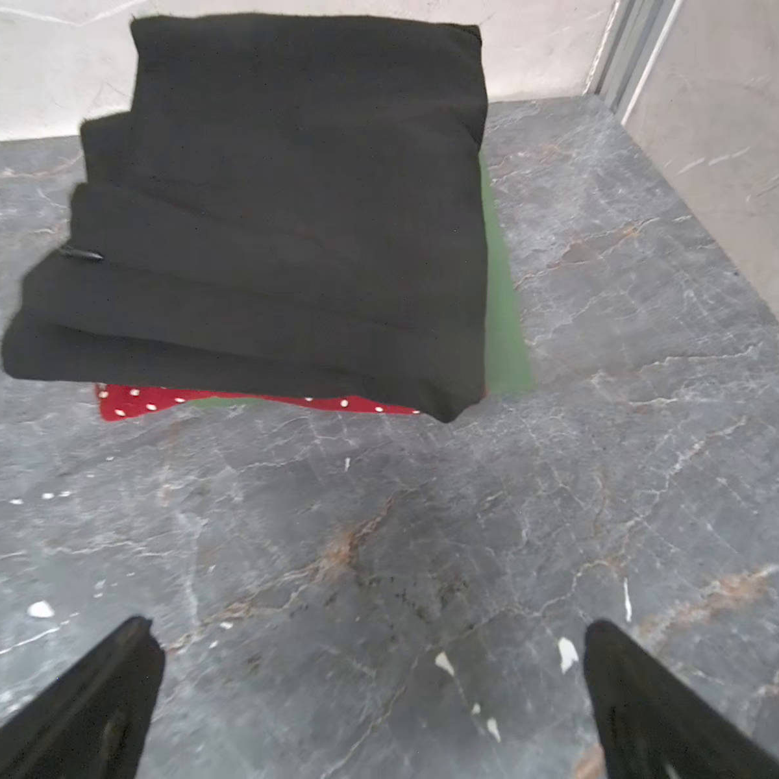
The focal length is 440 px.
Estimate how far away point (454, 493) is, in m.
0.199
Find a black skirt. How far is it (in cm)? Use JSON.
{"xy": [288, 202], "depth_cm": 20.4}
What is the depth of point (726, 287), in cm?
26.5
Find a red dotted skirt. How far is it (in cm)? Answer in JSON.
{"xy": [139, 401], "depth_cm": 21.7}
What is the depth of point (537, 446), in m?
0.211
